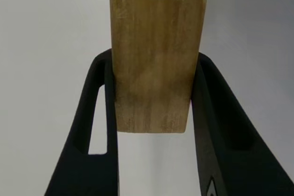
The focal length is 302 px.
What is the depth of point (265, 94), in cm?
18.1
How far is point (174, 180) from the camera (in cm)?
24.0
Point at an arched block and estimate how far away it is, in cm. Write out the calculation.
Location: (158, 46)
Endpoints: (111, 48), (198, 48)
Size in the image = 198 − 111 = 87 px
Actual size ≈ 2.9 cm
Distance from the camera = focal length × actual size ÷ size in the image = 302 × 2.9 ÷ 87 = 10.1 cm
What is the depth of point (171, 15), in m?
0.09
